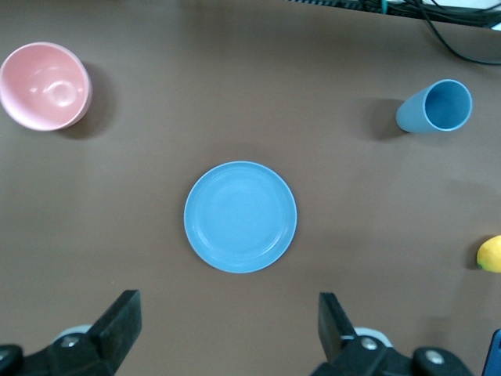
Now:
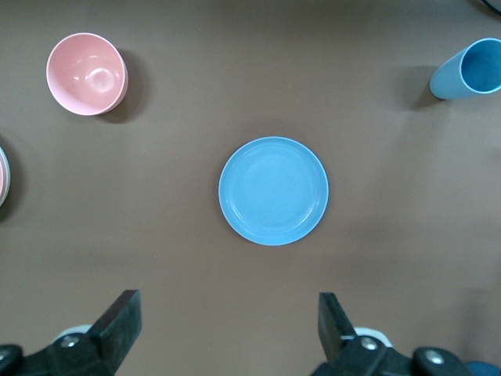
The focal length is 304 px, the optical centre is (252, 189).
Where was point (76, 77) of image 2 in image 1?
[33, 89]
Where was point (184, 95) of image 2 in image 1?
[151, 114]
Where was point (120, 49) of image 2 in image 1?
[85, 63]
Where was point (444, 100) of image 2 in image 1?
[408, 133]
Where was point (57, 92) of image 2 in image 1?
[11, 104]
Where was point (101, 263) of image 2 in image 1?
[51, 290]
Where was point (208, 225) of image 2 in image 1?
[172, 251]
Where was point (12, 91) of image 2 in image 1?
out of view
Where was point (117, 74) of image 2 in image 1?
[80, 89]
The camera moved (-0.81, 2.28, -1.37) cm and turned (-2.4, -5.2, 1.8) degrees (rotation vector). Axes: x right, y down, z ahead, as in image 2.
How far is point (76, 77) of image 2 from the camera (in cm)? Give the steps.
Match in image 1: (33, 89)
Lens distortion: small
Without the rotation = (33, 89) rotated by (2.4, 5.2, -1.8) degrees = (67, 87)
Parallax in y = 87 - 77 = 10 px
Pixels from centre = 87 - 189 = -102 px
Depth = (focal length * move down - pixels from centre * move ahead) / parallax = (304 * 2.28 - (-102) * (-1.37)) / 10 = (693.12 - 139.74) / 10 = 553.38 / 10 = 55.3 cm
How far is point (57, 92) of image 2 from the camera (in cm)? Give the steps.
Match in image 1: (11, 104)
Lens distortion: small
Without the rotation = (11, 104) rotated by (2.4, 5.2, -1.8) degrees = (48, 103)
Parallax in y = 103 - 92 = 11 px
Pixels from centre = 103 - 189 = -86 px
Depth = (focal length * move down - pixels from centre * move ahead) / parallax = (304 * 2.28 - (-86) * (-1.37)) / 11 = (693.12 - 117.82) / 11 = 575.3 / 11 = 52.3 cm
